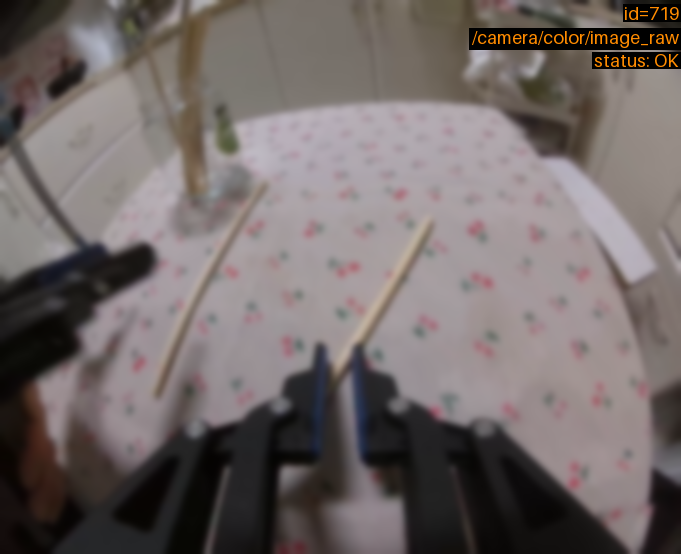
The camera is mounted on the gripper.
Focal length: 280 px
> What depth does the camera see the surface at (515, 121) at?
about 66.0 centimetres
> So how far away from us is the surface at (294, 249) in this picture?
about 17.9 centimetres
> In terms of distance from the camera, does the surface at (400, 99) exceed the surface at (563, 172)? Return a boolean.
true
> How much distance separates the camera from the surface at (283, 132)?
about 30.3 centimetres
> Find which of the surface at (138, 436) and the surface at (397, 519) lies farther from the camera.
the surface at (138, 436)
